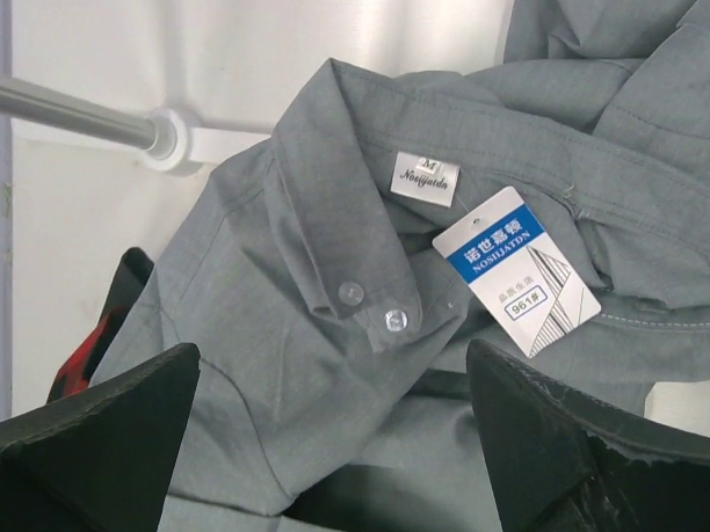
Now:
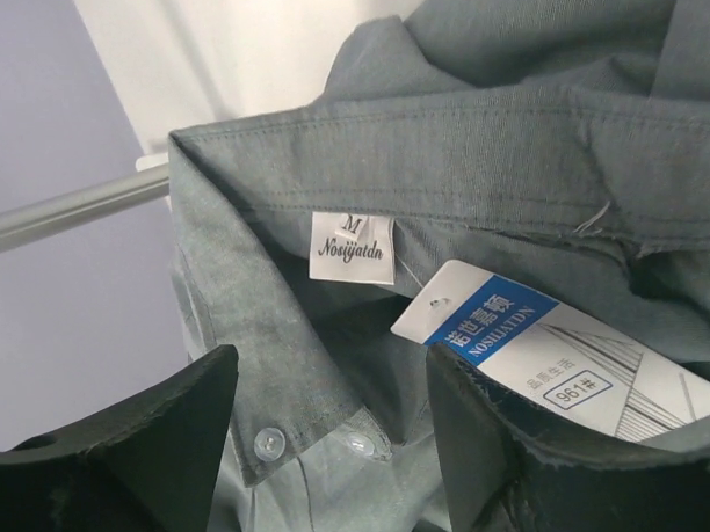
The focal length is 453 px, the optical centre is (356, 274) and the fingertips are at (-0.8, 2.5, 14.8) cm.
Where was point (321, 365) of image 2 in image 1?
[396, 246]
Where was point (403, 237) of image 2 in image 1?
[463, 179]
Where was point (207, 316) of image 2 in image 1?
[296, 196]
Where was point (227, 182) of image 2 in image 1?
[351, 108]
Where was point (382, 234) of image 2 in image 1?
[449, 175]
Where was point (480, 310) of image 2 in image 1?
[500, 230]
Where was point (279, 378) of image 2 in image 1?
[359, 249]
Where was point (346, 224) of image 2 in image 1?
[424, 163]
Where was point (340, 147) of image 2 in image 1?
[432, 119]
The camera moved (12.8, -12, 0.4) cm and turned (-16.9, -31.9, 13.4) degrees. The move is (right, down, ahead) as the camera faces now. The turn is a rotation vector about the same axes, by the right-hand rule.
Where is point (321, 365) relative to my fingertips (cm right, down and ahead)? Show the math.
Match in image 1: (396, 246)
Lens distortion: small
With the camera's turn undone = (396, 246) rotated by (16.9, 31.9, -13.4) degrees = (682, 28)
Parallax in x = 682 − 321 = 361 px
Pixels from centre = 682 − 356 = 326 px
Depth = (focal length × move right − pixels from centre × move ahead) / parallax = (453 × 12.8 − 326 × 0.4) / 361 = (5798.4 − 130.4) / 361 = 5668 / 361 = 15.7 cm
Right of the camera = (x − centre x) × depth / focal length = (321 − 356) × 15.7 / 453 = -1.2 cm
Down from the camera = (y − centre y) × depth / focal length = (365 − 274) × 15.7 / 453 = 3.2 cm
From the fingertips = (right, down, depth) − fingertips = (-1.2, 3.2, 15.7) − (-0.8, 2.5, 14.8) = (-0.4, 0.7, 0.9) cm
Between the fingers? maybe
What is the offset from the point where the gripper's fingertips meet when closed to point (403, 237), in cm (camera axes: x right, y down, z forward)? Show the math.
Match in image 1: (463, 179)
Lens distortion: small
With the camera's turn undone = (463, 179) rotated by (16.9, 31.9, -13.4) degrees = (795, -128)
Parallax in x = 795 − 403 = 392 px
Pixels from centre = 795 − 356 = 439 px
Depth = (focal length × move right − pixels from centre × move ahead) / parallax = (453 × 12.8 − 439 × 0.4) / 392 = (5798.4 − 175.6) / 392 = 5622.8 / 392 = 14.3 cm
Right of the camera = (x − centre x) × depth / focal length = (403 − 356) × 14.3 / 453 = 1.5 cm
Down from the camera = (y − centre y) × depth / focal length = (237 − 274) × 14.3 / 453 = -1.2 cm
From the fingertips = (right, down, depth) − fingertips = (1.5, -1.2, 14.3) − (-0.8, 2.5, 14.8) = (2.3, -3.7, -0.5) cm
Between the fingers? no
